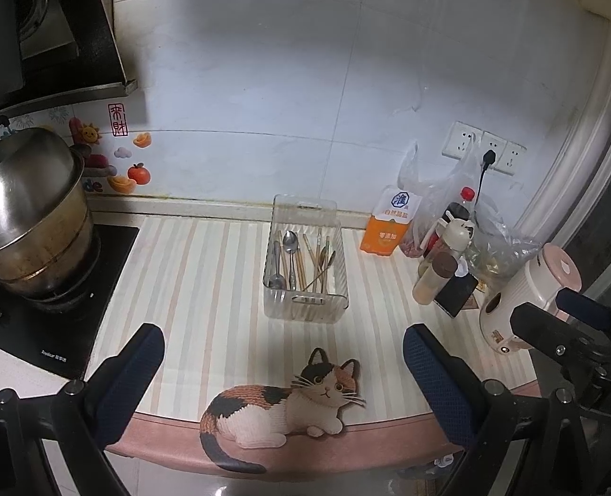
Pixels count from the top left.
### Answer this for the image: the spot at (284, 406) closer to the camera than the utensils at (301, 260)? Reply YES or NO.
YES

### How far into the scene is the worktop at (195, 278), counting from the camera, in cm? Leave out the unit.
55.8

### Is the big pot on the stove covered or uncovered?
The pot is covered with a lid.

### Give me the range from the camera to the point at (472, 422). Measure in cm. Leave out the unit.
6.5

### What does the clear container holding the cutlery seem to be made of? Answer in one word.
Plastic

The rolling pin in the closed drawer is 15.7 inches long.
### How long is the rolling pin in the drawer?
15.7 inches

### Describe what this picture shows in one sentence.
Dark robot grippers reach in over a kitchen counter with a striped cover and a cat picture, where a clear container of cutlery sits between a pot on a stove and a cluster of bottles, bags and packets.

